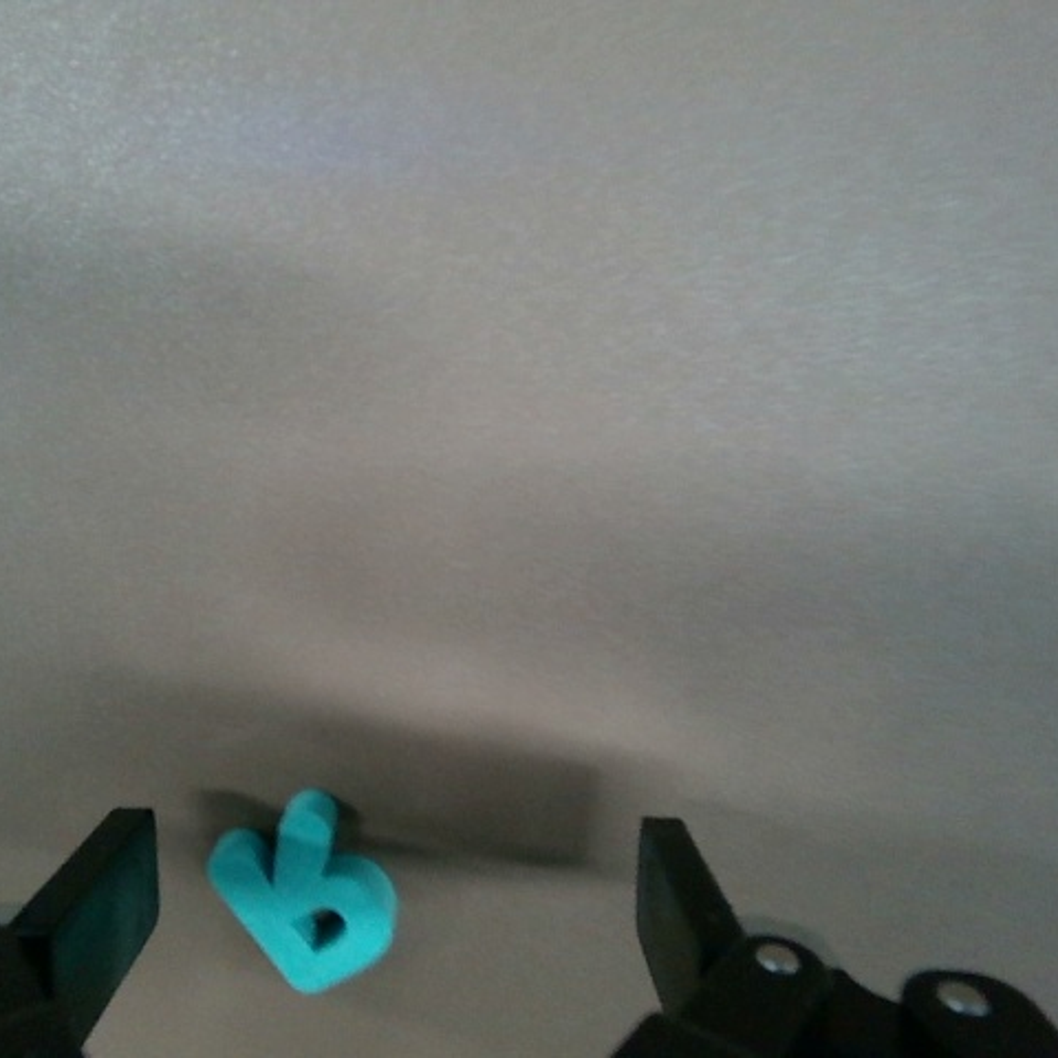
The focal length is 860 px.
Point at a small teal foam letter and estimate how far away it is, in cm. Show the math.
Location: (303, 893)
Opposite edges: (273, 842), (362, 971)
Size in the image = √((362 - 273)² + (971 - 842)²) = 157 px
Physical size ≈ 3.0 cm
Distance = focal length × physical size / size in the image = 860 × 3.0 / 157 = 16.4 cm
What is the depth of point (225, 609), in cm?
14.8
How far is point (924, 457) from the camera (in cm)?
14.3
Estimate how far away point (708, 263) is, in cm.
13.5
